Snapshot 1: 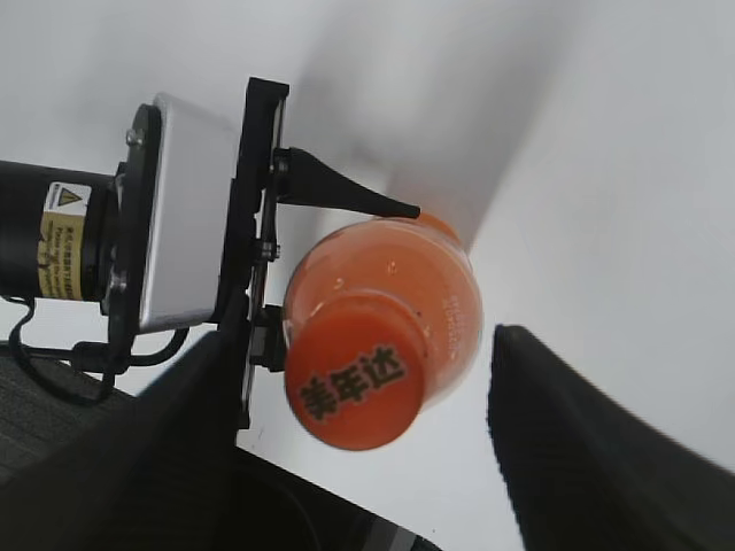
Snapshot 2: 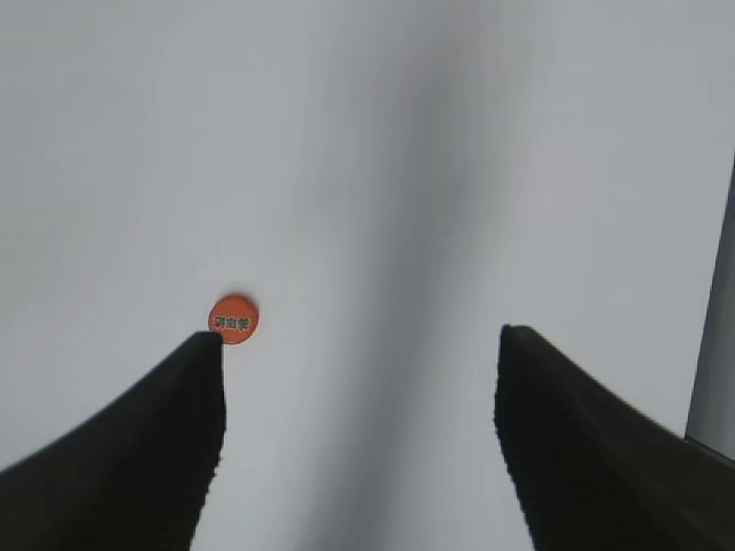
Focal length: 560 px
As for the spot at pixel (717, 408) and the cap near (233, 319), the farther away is the spot at pixel (717, 408).
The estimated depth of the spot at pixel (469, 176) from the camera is 14.3 in.
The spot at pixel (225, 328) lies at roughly 14.0 in from the camera.
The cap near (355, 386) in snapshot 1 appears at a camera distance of 4.4 in.
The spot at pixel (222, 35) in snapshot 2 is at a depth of 13.7 in.
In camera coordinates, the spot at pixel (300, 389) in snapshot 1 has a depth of 4.5 in.
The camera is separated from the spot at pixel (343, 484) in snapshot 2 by 14.7 in.
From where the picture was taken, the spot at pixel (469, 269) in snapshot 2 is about 14.5 in away.
